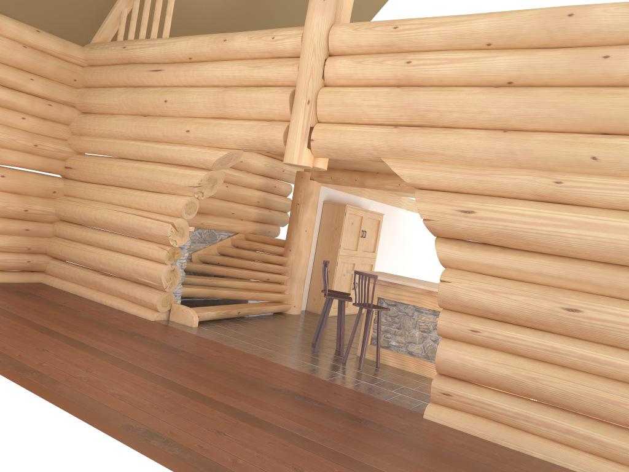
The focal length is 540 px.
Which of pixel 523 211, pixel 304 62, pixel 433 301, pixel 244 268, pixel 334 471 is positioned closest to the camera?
pixel 334 471

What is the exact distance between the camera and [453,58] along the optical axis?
616cm

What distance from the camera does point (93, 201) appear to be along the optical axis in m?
9.63

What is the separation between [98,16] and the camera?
9.74 meters

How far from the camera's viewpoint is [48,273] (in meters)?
10.1

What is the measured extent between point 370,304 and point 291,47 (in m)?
3.76

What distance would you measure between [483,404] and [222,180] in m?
5.06

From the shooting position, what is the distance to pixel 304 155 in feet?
23.2

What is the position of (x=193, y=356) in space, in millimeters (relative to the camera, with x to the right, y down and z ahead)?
(-1497, 1497, 6754)

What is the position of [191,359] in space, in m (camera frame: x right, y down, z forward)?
(-1.50, 1.50, 6.63)

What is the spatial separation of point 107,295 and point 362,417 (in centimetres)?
535

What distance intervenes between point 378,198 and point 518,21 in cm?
829

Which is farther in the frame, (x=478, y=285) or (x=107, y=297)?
(x=107, y=297)

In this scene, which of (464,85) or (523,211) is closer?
(523,211)

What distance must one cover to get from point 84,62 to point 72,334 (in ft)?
18.3

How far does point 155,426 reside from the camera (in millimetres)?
4491

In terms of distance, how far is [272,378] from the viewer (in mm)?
6368

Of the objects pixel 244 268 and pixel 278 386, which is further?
pixel 244 268

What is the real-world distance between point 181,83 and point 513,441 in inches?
270

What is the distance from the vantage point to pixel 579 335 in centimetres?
523

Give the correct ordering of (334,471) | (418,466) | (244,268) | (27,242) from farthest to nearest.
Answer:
(244,268) → (27,242) → (418,466) → (334,471)

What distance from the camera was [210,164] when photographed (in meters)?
8.05

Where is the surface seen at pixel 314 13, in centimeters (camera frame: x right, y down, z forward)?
(0, -288, 706)
